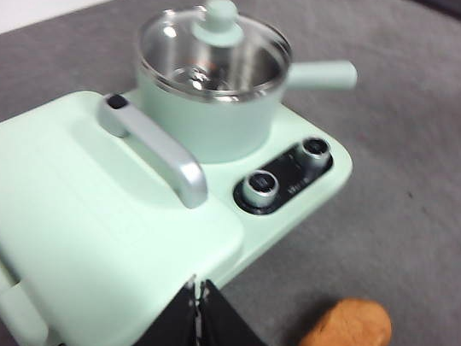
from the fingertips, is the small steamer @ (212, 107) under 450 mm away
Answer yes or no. yes
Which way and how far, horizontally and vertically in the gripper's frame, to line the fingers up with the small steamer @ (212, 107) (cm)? Shift 1.2 cm to the right and 2.7 cm up.
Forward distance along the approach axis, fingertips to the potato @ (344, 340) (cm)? 15.1 cm more.
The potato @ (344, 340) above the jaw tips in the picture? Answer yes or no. No.
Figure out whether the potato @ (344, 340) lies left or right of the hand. The potato @ (344, 340)? right.
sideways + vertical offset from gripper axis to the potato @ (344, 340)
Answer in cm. The in-plane displacement from the gripper axis to the potato @ (344, 340) amounts to 11.7 cm to the right and 14.6 cm down.
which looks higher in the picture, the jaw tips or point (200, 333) In the picture, the jaw tips appear higher than point (200, 333).
